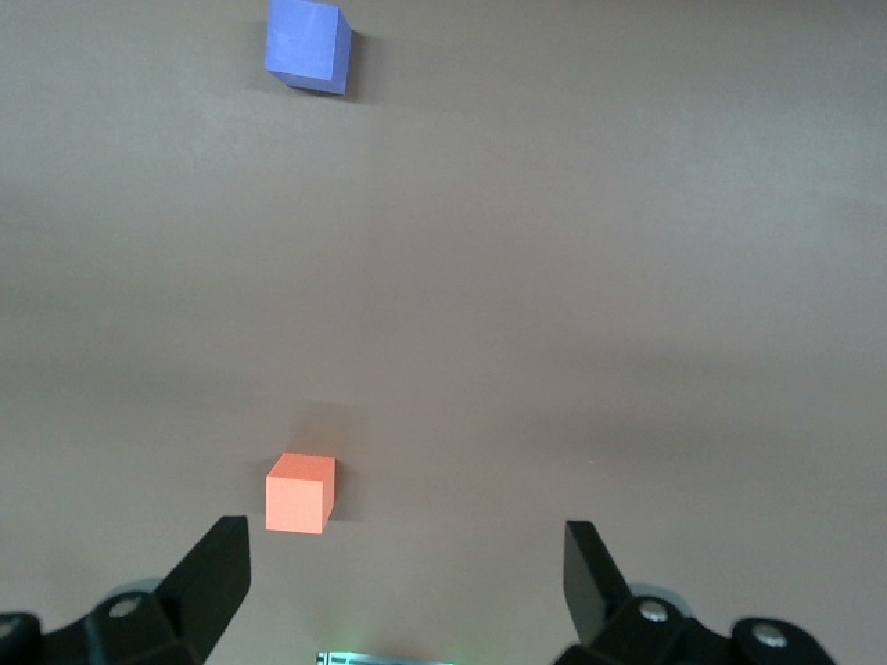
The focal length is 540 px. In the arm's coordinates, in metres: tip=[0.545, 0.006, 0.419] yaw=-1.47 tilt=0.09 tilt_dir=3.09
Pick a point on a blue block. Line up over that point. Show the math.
Blue block: pixel (309, 33)
Going straight down, the gripper lands at: (438, 309)
Gap right in the picture: about -0.105 m
Gap up in the picture: about 0.254 m
Picture right, in the arm's axes = (cos(yaw), sin(yaw)) = (cos(-1.47), sin(-1.47)) = (0.101, -0.995)
Picture up, in the arm's axes = (-sin(yaw), cos(yaw)) = (0.995, 0.101)
Move = gap right * picture right + gap up * picture up = -0.105 * (0.101, -0.995) + 0.254 * (0.995, 0.101) = (0.242, 0.130) m
Target = tip + move = (0.545, 0.006) + (0.242, 0.130) = (0.787, 0.136) m
Length of the move = sqrt(0.242^2 + 0.130^2) = 0.275 m
Lined up before moving (within 0.02 m)? 0.275 >= 0.02, so no
